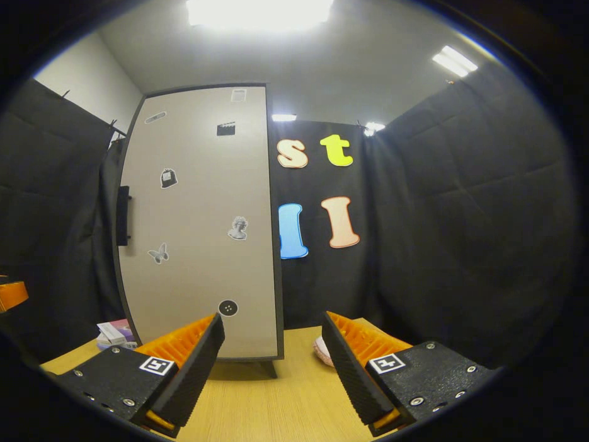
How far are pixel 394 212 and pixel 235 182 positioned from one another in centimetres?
86.4

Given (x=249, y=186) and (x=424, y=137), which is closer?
(x=249, y=186)

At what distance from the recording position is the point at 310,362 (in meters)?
0.53

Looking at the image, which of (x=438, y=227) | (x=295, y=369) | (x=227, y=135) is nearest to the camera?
(x=227, y=135)

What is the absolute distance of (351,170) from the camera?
1139 millimetres

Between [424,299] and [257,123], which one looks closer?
[257,123]

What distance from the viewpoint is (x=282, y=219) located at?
3.312 ft

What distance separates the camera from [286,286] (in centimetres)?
96.4

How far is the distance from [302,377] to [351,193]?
3.319ft

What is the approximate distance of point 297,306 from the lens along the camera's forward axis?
957mm

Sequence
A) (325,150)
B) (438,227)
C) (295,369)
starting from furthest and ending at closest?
1. (325,150)
2. (438,227)
3. (295,369)

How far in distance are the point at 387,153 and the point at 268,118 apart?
0.88 metres

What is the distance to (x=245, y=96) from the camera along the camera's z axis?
42.6cm

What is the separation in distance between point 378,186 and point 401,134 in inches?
14.87

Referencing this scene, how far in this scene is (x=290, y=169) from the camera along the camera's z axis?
42.54 inches

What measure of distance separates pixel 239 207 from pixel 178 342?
0.33 metres

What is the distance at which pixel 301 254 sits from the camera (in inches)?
38.99

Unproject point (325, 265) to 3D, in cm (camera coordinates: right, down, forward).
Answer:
(16.4, 25.3, 99.9)

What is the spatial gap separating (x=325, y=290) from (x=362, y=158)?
2.999 ft

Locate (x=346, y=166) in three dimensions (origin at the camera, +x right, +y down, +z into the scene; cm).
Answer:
(31.3, -36.4, 114.0)

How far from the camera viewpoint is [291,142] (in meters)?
1.12

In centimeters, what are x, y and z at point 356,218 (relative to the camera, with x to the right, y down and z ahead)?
(34.2, -1.6, 106.6)

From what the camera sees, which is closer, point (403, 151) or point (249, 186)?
point (249, 186)
